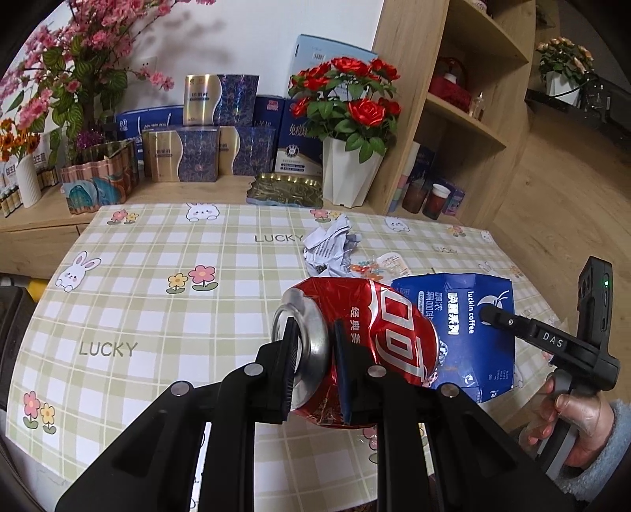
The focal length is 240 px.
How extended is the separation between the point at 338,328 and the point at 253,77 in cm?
69.7

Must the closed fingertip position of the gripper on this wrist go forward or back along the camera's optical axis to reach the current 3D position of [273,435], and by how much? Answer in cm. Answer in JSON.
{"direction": "forward", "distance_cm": 5.9}

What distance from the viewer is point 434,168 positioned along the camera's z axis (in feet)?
3.084

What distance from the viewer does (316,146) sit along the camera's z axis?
75.7cm

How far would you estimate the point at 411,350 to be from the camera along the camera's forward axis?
0.120m

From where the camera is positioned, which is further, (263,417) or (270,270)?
(270,270)

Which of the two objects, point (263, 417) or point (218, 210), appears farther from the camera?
point (218, 210)

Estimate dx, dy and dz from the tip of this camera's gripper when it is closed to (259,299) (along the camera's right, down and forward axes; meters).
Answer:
(-0.074, 0.016, 0.193)

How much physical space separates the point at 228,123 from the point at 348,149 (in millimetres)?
372

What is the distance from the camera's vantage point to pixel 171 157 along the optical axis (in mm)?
573

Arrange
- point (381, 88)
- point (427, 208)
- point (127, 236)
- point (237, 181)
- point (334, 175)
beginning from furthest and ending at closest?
point (427, 208) → point (237, 181) → point (334, 175) → point (381, 88) → point (127, 236)

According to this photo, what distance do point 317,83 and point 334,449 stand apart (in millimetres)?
626

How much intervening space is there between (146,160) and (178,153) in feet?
0.474

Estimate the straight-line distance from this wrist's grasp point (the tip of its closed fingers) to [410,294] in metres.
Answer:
0.148

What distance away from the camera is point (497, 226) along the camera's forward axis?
0.750 metres

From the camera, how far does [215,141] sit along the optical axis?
0.582 m

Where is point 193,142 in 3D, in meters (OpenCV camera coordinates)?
(-0.337, -0.335, 0.563)

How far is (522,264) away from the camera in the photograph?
64.1 cm

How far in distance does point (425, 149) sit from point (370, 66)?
570 mm

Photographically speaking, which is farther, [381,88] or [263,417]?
[381,88]

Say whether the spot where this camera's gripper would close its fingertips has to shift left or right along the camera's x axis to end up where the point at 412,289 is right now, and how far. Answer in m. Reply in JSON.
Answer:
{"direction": "right", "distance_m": 0.105}

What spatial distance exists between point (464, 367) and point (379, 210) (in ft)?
1.783

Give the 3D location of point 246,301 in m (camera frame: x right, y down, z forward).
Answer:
(-0.090, 0.053, 0.317)

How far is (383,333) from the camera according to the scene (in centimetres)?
12.1

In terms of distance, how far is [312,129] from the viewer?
1.876 ft

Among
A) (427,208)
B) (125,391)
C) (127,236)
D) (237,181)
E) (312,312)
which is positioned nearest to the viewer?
(312,312)

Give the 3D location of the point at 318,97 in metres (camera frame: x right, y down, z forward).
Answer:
(0.012, -0.407, 0.501)
